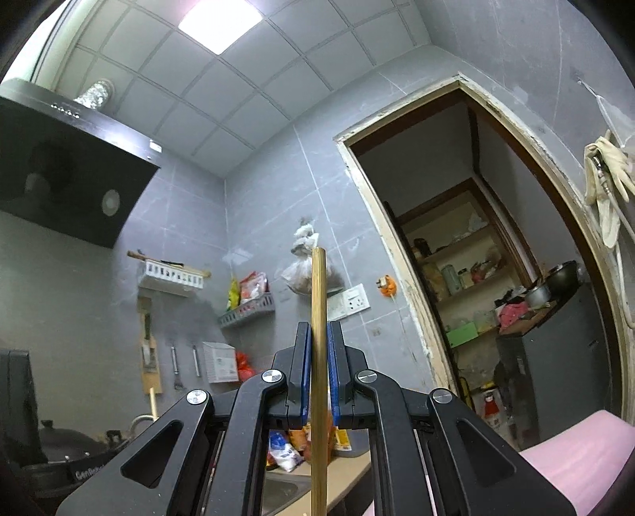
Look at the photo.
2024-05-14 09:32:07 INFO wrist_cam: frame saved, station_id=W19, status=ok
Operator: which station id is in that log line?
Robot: The station id is W19.
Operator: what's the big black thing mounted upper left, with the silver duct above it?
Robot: It looks like a kitchen range hood.
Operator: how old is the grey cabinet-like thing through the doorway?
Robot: Can't tell its age from a photo.
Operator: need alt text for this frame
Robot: A black gripper holds an upright wooden stick in a grey-tiled kitchen, seen from a low angle with a doorway on the right.
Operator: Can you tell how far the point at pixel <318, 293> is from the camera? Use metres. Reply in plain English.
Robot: Maybe 0.133m.
